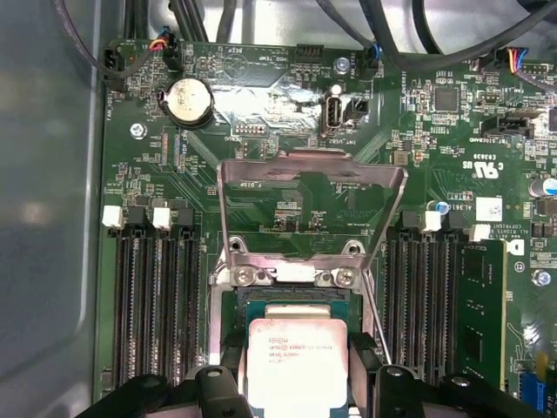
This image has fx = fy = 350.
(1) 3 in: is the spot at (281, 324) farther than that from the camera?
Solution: yep
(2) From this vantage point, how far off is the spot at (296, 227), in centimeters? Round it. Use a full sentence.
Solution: In this image, the depth of the spot at (296, 227) is roughly 16 cm.
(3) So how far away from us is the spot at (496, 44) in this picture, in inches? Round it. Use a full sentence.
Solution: The camera is separated from the spot at (496, 44) by 6 in.
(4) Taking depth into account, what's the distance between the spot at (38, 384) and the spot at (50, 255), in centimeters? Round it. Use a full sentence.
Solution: The straight-line distance between the spot at (38, 384) and the spot at (50, 255) is 5 cm.
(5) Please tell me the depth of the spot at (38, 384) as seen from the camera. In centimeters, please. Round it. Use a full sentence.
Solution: From the lens, the spot at (38, 384) is about 12 cm away.
